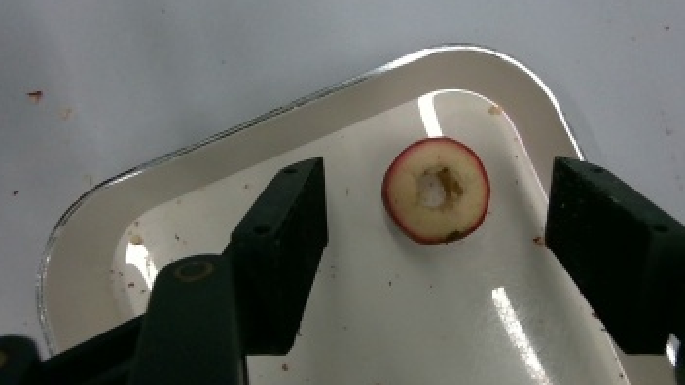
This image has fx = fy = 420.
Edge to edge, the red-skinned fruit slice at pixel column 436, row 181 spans 28 millimeters.
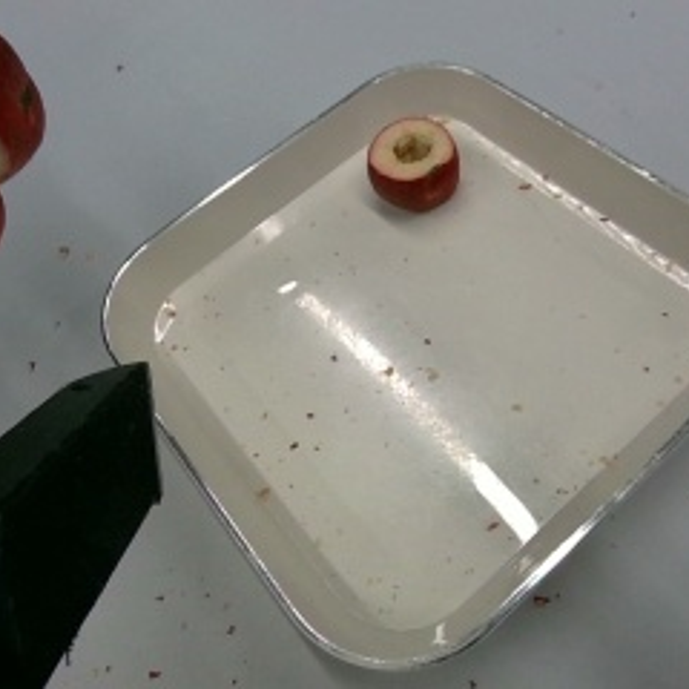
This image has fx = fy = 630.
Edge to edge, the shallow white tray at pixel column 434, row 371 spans 151 millimeters.
